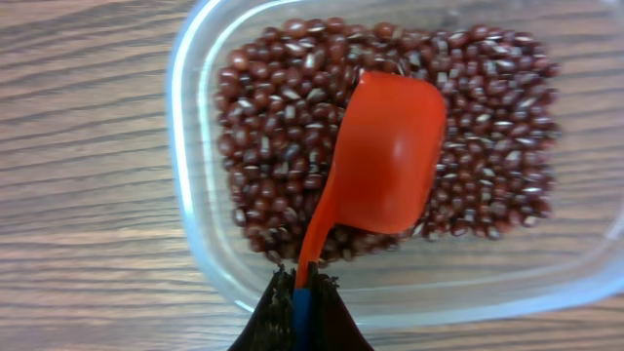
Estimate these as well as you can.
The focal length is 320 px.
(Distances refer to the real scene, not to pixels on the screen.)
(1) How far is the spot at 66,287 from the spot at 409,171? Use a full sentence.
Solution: The distance from the spot at 66,287 to the spot at 409,171 is 19.6 cm.
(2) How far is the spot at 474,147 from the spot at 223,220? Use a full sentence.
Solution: The distance from the spot at 474,147 to the spot at 223,220 is 13.0 cm.
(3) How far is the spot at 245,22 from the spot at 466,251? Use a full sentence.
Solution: The distance from the spot at 245,22 to the spot at 466,251 is 17.1 cm.
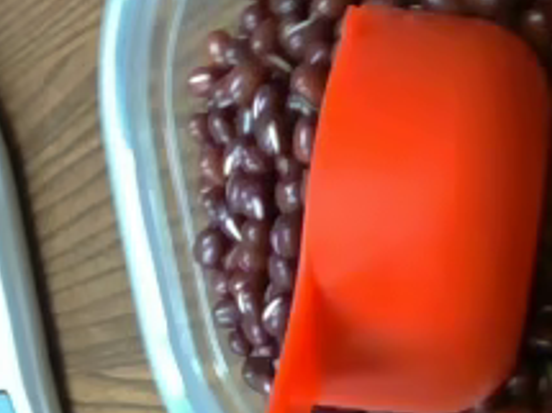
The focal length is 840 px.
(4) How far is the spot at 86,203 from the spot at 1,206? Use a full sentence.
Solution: The distance from the spot at 86,203 to the spot at 1,206 is 4.4 cm.
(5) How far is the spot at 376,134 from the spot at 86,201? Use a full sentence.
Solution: The distance from the spot at 376,134 to the spot at 86,201 is 22.4 cm.
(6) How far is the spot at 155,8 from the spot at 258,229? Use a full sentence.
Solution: The distance from the spot at 155,8 to the spot at 258,229 is 4.5 cm.
